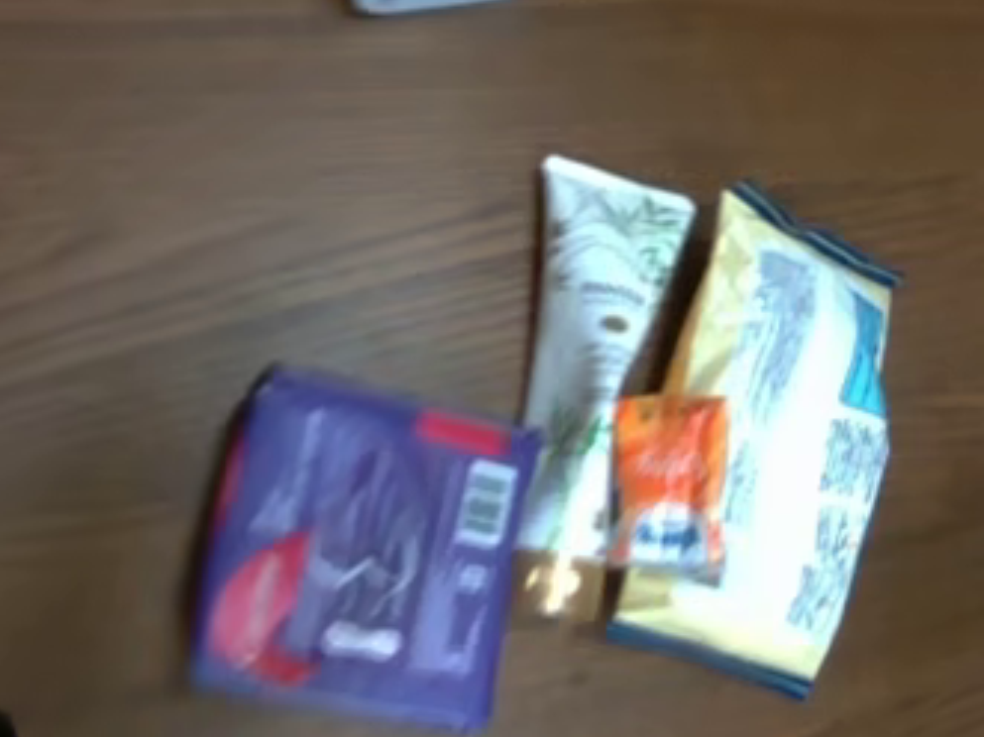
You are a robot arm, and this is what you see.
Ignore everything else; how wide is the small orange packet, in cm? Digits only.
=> 4.2
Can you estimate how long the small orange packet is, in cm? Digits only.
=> 7.6
